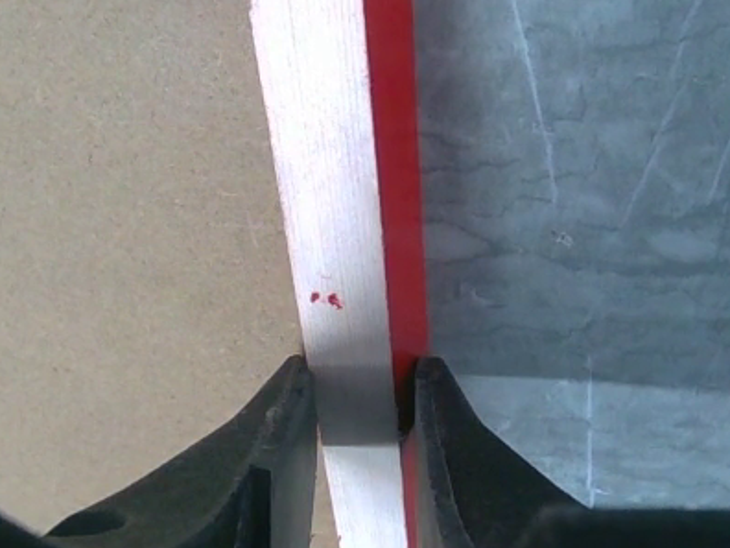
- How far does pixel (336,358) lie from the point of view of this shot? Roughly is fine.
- about 5 inches
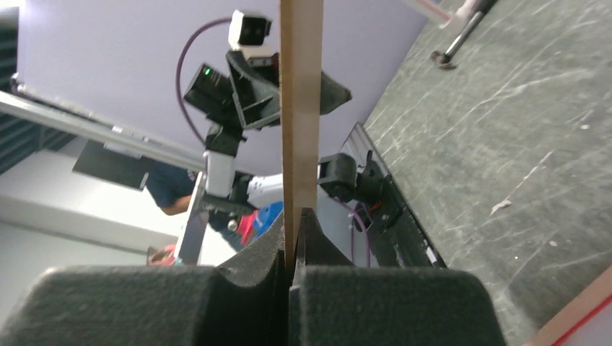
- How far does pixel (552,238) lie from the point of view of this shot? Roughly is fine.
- about 14 inches
